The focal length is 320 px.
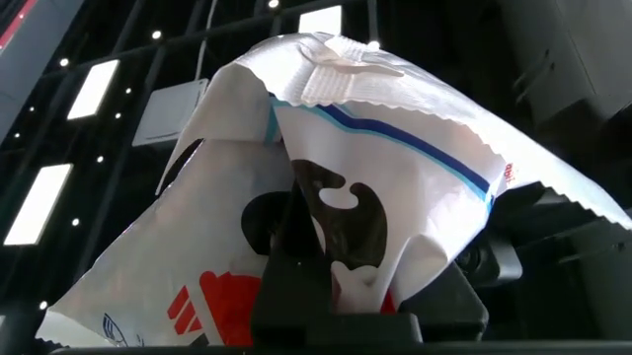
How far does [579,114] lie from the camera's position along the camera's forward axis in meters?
0.184

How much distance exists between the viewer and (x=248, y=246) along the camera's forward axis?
0.360 ft

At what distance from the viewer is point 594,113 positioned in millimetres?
178

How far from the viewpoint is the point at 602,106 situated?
0.179 metres

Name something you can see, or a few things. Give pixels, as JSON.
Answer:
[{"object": "packet", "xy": [395, 168]}]
